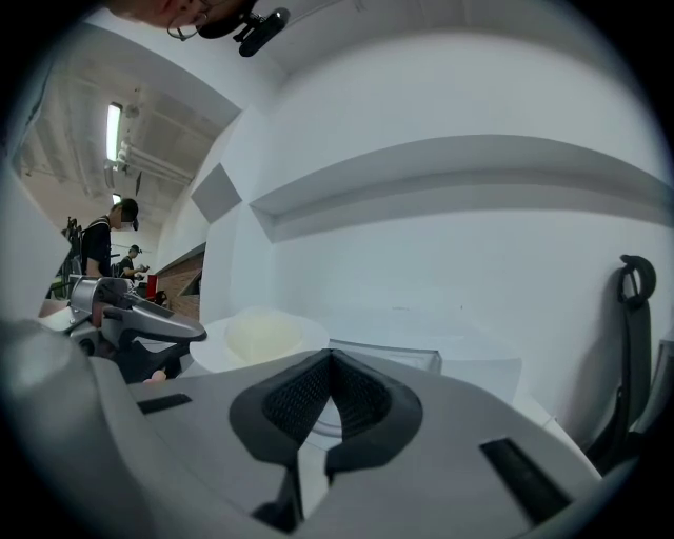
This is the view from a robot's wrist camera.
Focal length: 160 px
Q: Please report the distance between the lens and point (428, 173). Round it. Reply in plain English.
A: Maybe 44 centimeters.
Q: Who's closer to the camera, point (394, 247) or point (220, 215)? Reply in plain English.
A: Point (394, 247) is the nearer one.
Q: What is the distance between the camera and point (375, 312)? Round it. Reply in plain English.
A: Looks like 48 centimeters.
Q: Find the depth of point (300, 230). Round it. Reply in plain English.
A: Roughly 67 centimeters from the viewpoint.
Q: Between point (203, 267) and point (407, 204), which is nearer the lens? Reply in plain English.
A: Point (407, 204), I think.
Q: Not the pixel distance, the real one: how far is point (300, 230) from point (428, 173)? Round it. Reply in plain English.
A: Around 54 centimeters.
